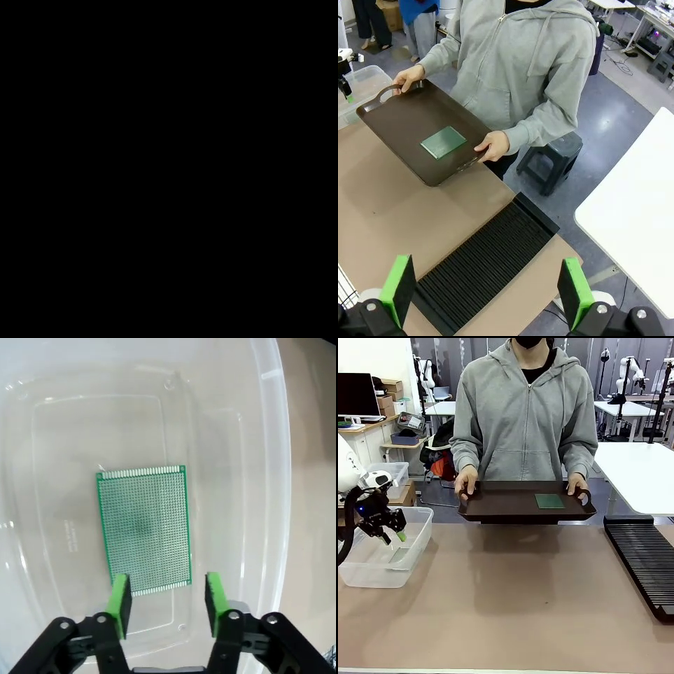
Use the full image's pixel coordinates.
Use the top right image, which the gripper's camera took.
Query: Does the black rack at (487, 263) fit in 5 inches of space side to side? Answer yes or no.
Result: no
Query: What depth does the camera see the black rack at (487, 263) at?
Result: Close to 0.777 meters.
